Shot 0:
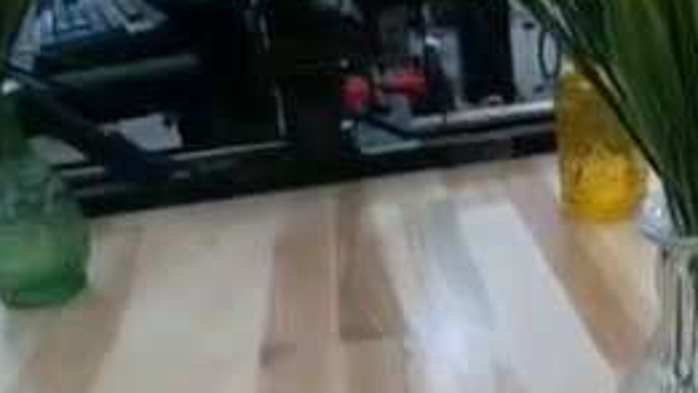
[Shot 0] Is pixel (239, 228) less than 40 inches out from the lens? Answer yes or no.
yes
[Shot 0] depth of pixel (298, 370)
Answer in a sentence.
From where the picture was taken, pixel (298, 370) is about 18.0 inches away.
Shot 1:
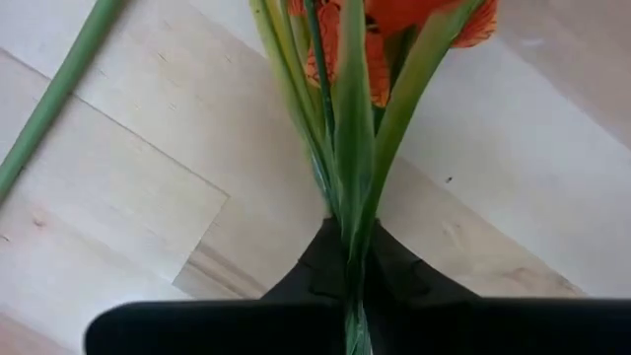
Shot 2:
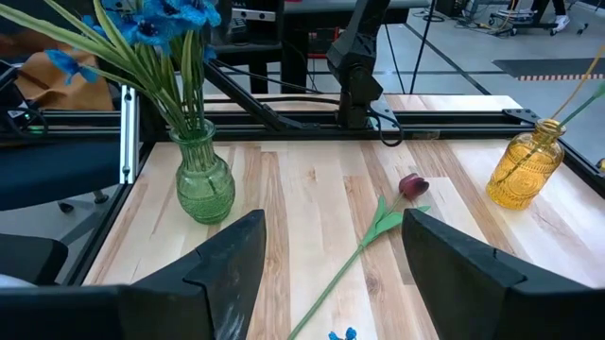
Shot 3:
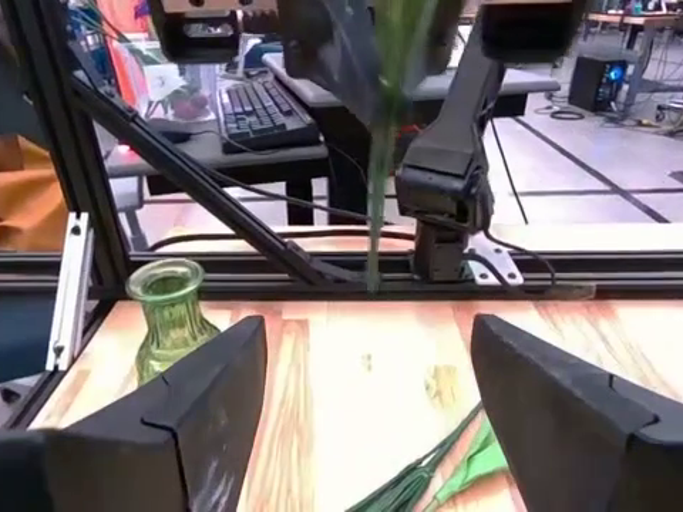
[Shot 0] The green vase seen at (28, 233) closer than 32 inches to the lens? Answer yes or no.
yes
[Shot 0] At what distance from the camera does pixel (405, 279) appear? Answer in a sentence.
The camera sees pixel (405, 279) at a depth of 21.3 inches.
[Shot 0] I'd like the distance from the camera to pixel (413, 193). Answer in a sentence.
Relative to the camera, pixel (413, 193) sits at a depth of 27.1 inches.
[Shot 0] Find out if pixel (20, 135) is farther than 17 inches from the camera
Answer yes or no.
yes
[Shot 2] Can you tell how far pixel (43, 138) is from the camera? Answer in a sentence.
The range from the camera to pixel (43, 138) is 20.7 inches.
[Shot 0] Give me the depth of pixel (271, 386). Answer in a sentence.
The estimated depth of pixel (271, 386) from the camera is 17.6 inches.
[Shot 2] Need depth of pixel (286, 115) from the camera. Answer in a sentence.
Pixel (286, 115) appears at a camera distance of 23.5 inches.
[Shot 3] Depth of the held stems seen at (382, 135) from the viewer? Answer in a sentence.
The held stems seen at (382, 135) have a depth from the camera of 5.9 inches.
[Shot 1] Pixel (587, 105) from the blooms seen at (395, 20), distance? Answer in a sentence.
The Euclidean distance from pixel (587, 105) to the blooms seen at (395, 20) measures 2.6 inches.
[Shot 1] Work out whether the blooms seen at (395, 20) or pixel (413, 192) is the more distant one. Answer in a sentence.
Depth comparison of the blooms seen at (395, 20) and pixel (413, 192): the farther is pixel (413, 192).
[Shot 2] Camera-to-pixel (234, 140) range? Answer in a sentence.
Seen from the camera, pixel (234, 140) lies at a depth of 22.0 inches.
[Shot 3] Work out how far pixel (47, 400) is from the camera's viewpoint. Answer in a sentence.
The camera depth at pixel (47, 400) is 15.1 inches.
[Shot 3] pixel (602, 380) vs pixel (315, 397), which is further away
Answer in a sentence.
Between pixel (602, 380) and pixel (315, 397), the one lying at greater depth is pixel (315, 397).
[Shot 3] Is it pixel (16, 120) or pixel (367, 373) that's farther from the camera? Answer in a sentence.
Out of pixel (16, 120) and pixel (367, 373), the one further from the camera is pixel (16, 120).
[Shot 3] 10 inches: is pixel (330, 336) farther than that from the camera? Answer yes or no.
yes
